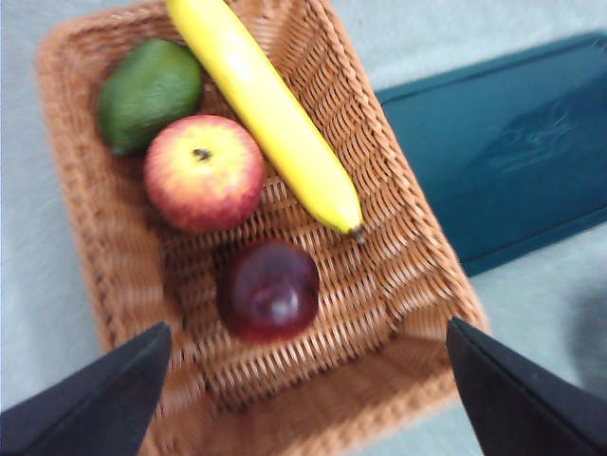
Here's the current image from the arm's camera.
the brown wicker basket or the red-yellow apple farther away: the brown wicker basket
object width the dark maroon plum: 58 mm
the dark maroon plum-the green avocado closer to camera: the dark maroon plum
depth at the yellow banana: 281 mm
